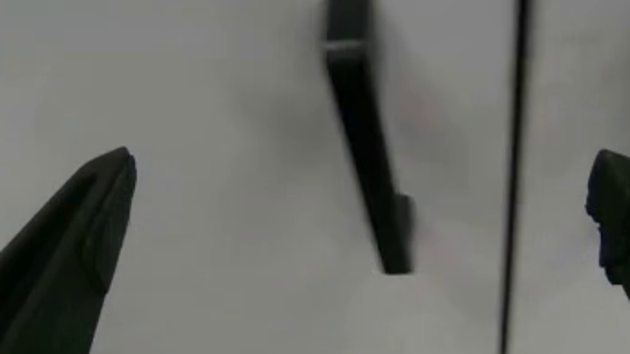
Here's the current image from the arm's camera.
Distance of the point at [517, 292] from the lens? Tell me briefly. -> From the lens, the point at [517, 292] is about 24.5cm away.
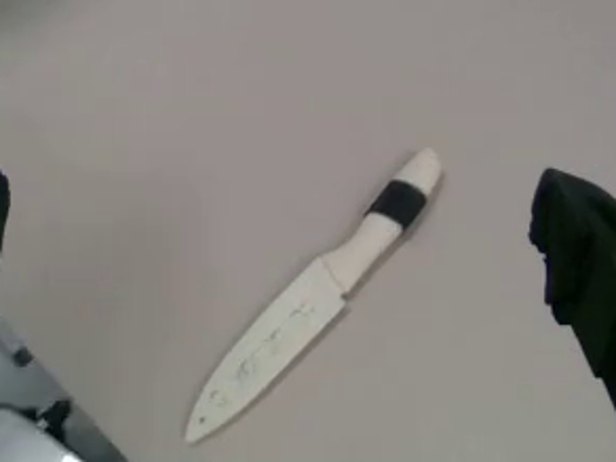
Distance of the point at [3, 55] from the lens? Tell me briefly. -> From the lens, the point at [3, 55] is about 40.3cm away.
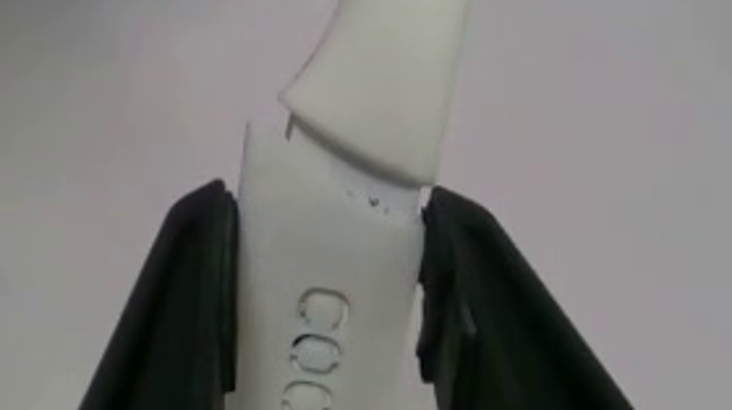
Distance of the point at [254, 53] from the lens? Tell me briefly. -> From the lens, the point at [254, 53] is about 34.2cm away.
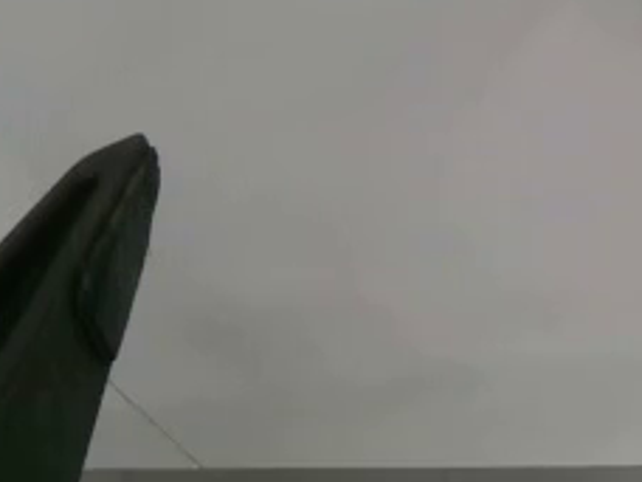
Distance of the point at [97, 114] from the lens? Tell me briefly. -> From the lens, the point at [97, 114] is about 40.9cm away.
